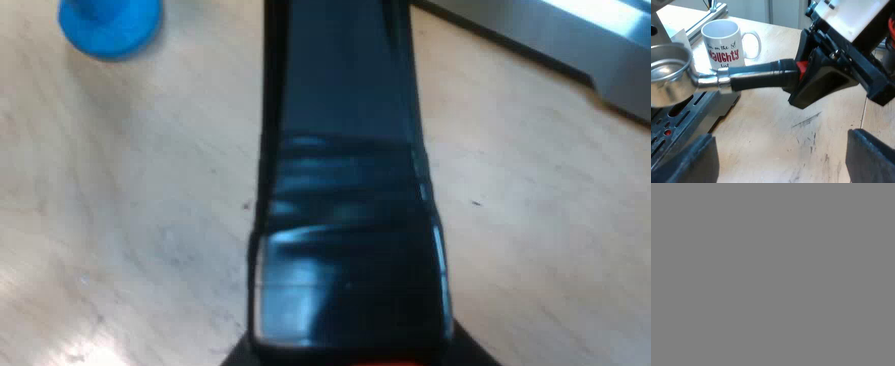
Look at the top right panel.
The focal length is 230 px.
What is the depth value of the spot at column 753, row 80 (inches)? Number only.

9.1

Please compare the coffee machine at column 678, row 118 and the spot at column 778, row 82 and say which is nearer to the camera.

spot at column 778, row 82

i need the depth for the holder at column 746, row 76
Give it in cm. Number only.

22.9

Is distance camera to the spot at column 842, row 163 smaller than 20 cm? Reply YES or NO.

NO

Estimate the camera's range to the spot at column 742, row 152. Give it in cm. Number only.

39.3

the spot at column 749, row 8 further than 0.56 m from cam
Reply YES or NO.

YES

